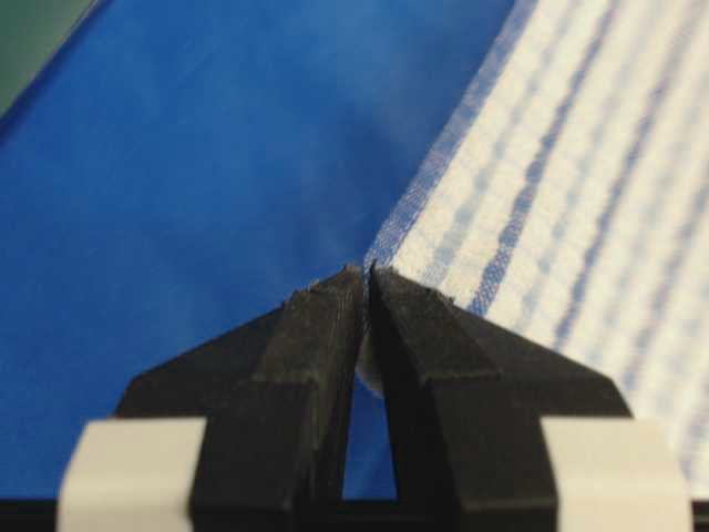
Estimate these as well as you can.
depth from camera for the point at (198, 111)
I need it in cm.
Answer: Roughly 24.4cm from the viewpoint.
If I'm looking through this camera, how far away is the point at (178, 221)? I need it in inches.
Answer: About 9.1in.
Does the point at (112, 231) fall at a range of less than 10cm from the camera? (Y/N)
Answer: N
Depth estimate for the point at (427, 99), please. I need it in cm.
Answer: Roughly 24.2cm.
